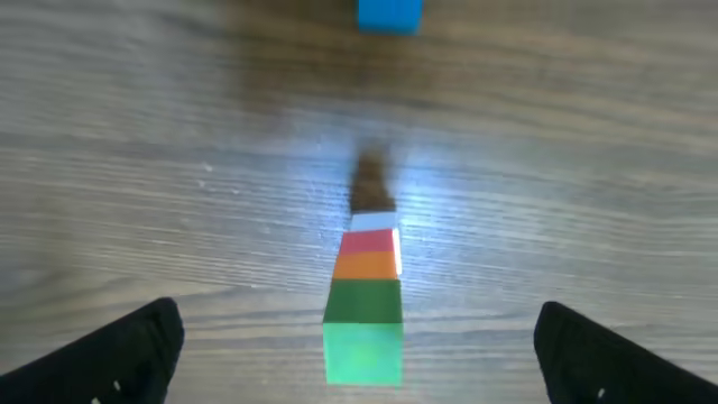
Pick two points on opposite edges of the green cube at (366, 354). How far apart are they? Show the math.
Real span ≈ 2.7 cm
Opposite edges: (324, 354), (402, 354)
Span in pixels = 402 - 324 = 78 px
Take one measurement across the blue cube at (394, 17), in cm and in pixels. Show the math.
Real span ≈ 2.7 cm
Opposite edges: (358, 17), (420, 17)
Span in pixels = 420 - 358 = 62 px
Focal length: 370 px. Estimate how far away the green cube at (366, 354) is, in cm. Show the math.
Depth = focal length · real span / span in pixels = 370 · 2.7 / 78 = 12.8 cm
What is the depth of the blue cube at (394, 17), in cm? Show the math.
Depth = focal length · real span / span in pixels = 370 · 2.7 / 62 = 16.1 cm
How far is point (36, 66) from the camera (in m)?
0.198
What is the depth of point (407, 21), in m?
0.159
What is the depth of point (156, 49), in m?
0.190
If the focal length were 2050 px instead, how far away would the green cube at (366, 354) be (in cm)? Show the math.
Depth = focal length · real span / span in pixels = 2050 · 2.7 / 78 = 71.0 cm
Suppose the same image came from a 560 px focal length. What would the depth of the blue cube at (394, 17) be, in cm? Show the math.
Depth = focal length · real span / span in pixels = 560 · 2.7 / 62 = 24.4 cm
